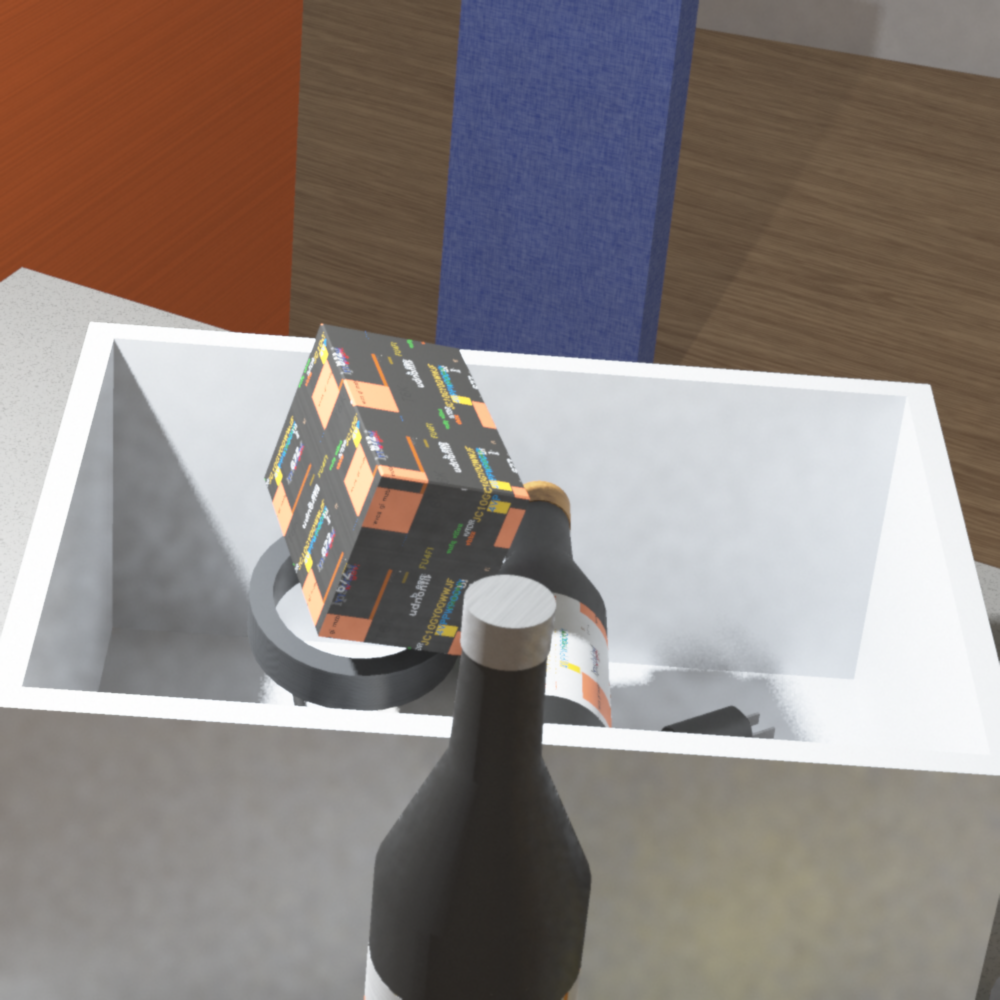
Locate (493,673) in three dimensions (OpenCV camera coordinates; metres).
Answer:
(-0.002, 0.056, 0.882)

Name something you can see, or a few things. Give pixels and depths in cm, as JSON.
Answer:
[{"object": "bottle", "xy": [485, 832], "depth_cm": 90.7}]

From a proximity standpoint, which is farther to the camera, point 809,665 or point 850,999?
point 809,665

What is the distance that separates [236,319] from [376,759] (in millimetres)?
1513

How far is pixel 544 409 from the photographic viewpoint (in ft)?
4.230

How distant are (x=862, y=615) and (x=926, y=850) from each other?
30.1 cm

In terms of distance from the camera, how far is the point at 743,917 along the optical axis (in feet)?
3.547

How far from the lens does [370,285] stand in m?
3.673

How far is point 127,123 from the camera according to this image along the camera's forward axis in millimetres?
2217

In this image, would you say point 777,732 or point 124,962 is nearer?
point 124,962

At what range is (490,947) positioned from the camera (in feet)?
2.997

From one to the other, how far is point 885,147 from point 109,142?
2.199 m

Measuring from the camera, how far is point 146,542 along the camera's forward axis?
4.371ft

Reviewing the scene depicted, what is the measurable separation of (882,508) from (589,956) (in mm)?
325

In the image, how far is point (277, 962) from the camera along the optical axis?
3.596 feet

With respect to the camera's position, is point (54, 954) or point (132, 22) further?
point (132, 22)

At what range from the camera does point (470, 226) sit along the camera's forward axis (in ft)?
10.964

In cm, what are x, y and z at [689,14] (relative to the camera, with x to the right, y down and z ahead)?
(21.8, -55.8, 311.7)
